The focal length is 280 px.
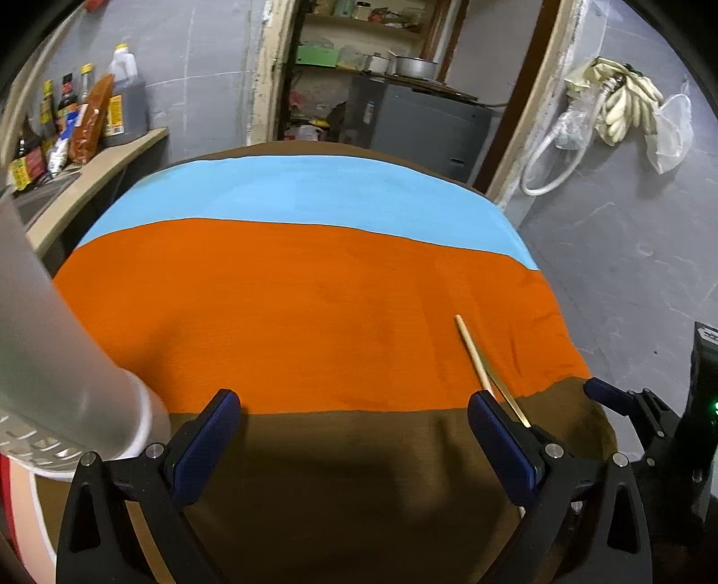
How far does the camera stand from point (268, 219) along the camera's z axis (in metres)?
0.212

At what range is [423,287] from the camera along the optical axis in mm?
206

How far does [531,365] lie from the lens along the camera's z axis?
19.0cm

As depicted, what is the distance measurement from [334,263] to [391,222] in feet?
0.287

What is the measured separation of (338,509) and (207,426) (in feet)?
0.231

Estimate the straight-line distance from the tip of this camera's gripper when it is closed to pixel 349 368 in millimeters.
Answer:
23

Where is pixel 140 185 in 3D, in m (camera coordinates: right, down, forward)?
(-0.256, -0.153, 0.229)

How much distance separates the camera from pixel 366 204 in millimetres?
258

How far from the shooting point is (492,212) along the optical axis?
1.140ft

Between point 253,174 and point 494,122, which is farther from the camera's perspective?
point 494,122

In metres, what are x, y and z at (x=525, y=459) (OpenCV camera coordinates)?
(0.050, 0.043, 0.062)

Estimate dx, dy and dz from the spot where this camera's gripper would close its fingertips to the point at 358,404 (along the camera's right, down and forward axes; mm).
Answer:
(3, 13, 10)

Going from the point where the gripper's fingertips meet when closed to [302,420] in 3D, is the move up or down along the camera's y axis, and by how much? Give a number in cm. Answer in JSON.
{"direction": "down", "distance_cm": 1.9}

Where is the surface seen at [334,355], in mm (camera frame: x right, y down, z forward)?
(-11, 24, 156)

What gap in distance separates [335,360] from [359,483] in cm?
6.9

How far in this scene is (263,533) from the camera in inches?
3.48

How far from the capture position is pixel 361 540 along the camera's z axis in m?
0.094

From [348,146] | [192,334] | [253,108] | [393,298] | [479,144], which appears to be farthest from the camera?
[479,144]

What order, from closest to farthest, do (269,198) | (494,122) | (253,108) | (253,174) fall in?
(269,198) → (253,174) → (253,108) → (494,122)

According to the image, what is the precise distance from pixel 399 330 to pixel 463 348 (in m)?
0.048

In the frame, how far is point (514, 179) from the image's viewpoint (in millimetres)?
663

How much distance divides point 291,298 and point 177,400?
0.094 metres

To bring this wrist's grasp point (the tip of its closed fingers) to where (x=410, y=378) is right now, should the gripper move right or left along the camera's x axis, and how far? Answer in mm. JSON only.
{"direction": "right", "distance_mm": 33}

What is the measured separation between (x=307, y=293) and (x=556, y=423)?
8.08 inches

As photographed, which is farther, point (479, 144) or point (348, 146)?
point (479, 144)

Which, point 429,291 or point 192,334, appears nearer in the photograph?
point 192,334

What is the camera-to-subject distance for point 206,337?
0.143 metres
